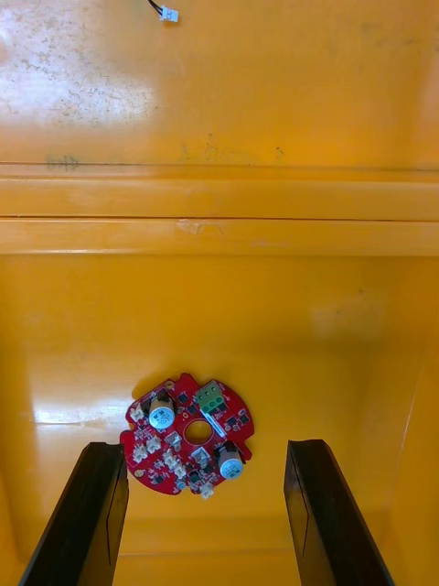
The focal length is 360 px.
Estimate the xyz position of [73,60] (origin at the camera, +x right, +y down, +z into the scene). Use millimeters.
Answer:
(-70, -113, 181)

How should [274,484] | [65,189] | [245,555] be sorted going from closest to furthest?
[65,189], [274,484], [245,555]

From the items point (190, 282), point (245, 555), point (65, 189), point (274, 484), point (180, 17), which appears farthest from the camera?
point (245, 555)

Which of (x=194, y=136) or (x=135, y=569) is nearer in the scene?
(x=194, y=136)

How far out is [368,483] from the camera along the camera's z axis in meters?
0.282

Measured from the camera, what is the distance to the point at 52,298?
220 mm

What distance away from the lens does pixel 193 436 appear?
251 millimetres

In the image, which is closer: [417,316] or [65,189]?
[65,189]

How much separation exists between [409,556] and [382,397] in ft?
0.444

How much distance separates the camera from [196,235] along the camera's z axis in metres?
0.147

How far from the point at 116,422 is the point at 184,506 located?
94mm

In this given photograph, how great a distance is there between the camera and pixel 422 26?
0.595 ft

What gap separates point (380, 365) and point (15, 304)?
0.798 feet

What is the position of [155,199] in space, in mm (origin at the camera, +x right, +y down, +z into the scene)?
(-22, -34, 143)

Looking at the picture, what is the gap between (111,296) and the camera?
22.2 centimetres

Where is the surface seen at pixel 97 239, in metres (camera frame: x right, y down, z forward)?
(-0.047, -0.018, 0.148)

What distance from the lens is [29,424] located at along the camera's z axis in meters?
0.251

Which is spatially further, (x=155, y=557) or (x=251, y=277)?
(x=155, y=557)

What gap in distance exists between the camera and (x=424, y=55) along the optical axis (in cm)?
18.6

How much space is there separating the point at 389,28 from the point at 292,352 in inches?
7.42

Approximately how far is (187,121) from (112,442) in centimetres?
22.0

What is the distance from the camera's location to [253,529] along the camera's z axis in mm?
292
